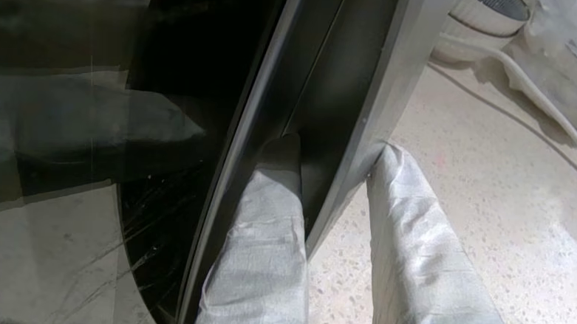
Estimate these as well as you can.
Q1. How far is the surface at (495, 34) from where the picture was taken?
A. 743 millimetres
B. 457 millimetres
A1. B.

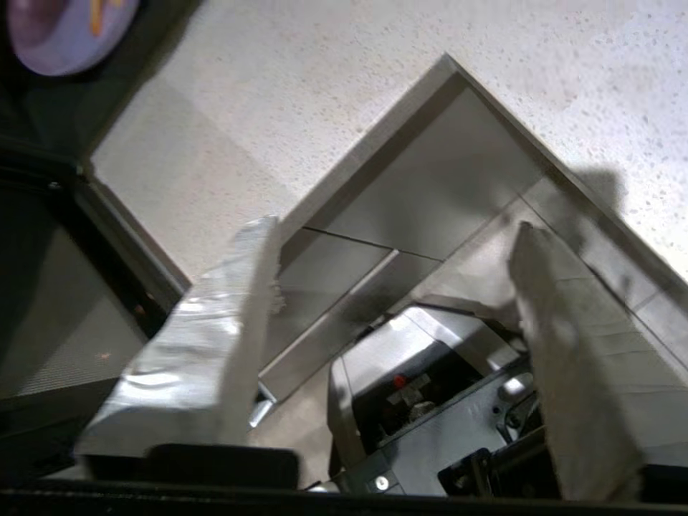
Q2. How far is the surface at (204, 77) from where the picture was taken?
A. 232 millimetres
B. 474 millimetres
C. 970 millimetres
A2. B.

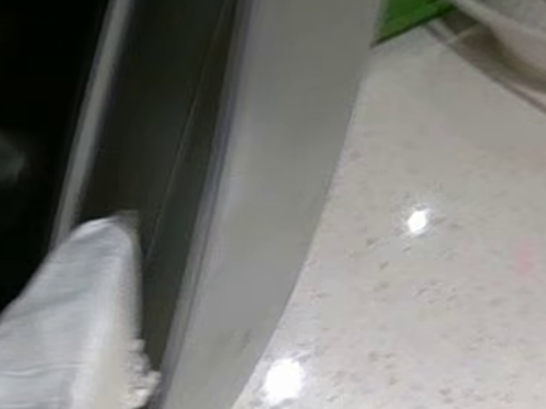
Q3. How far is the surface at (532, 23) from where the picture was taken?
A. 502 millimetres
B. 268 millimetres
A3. A.

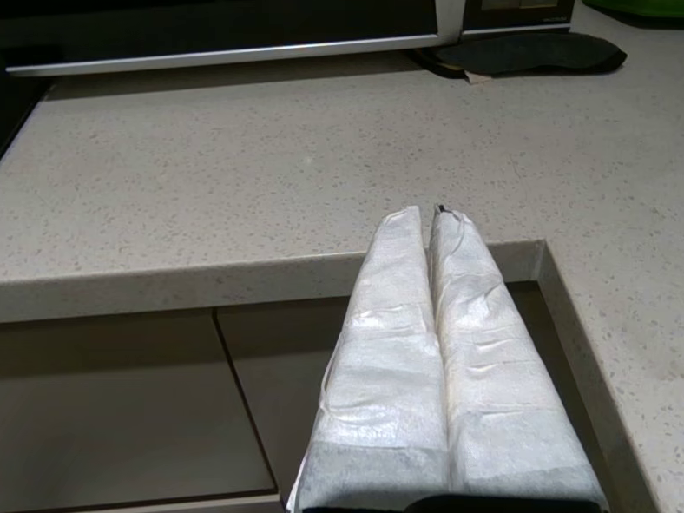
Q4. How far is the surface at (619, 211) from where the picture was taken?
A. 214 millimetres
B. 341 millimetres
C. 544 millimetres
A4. B.

